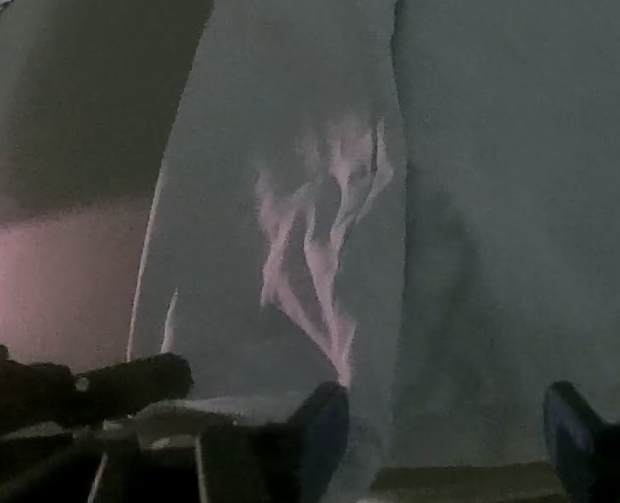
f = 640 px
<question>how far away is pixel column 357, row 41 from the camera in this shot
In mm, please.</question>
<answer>I'd estimate 298 mm.</answer>
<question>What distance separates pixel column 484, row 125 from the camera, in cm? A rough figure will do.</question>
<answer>Estimated at 25 cm.</answer>
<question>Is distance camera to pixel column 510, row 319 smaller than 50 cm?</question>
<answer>Yes</answer>
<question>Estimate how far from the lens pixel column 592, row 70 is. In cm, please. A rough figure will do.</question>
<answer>Its depth is about 23 cm.</answer>
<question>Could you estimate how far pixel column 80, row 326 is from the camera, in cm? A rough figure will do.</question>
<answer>Roughly 40 cm.</answer>
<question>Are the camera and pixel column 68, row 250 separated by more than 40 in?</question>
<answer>No</answer>
